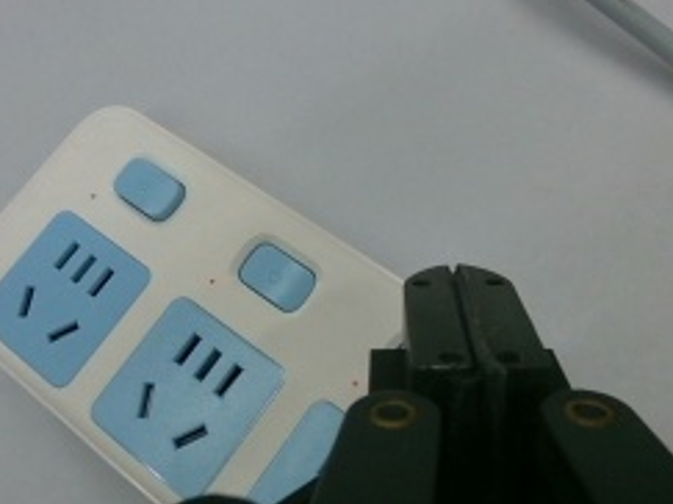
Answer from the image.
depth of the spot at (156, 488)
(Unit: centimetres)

13.2 centimetres

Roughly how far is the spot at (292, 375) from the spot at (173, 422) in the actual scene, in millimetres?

28 millimetres

